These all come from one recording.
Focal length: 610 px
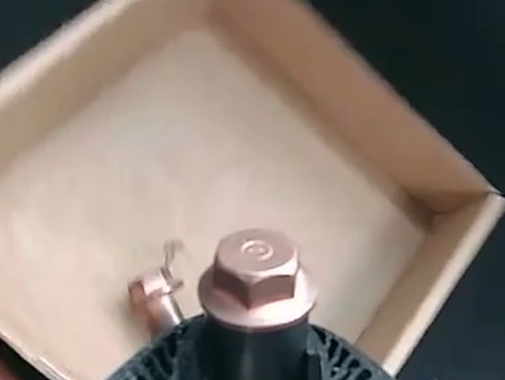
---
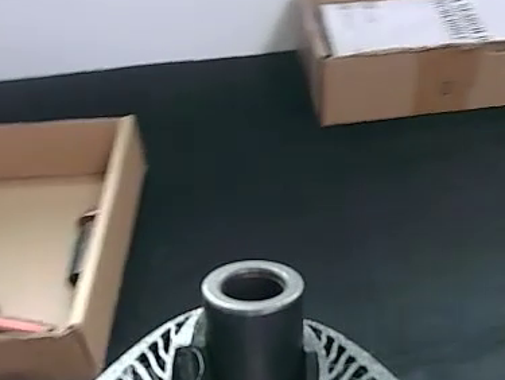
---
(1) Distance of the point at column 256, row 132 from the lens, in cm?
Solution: roughly 42.2 cm
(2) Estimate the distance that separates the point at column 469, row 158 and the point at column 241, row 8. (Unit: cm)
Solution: roughly 21.6 cm
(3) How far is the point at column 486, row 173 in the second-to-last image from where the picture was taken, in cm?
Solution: roughly 29.7 cm
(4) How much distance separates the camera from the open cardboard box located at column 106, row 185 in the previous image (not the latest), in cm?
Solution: roughly 24.3 cm
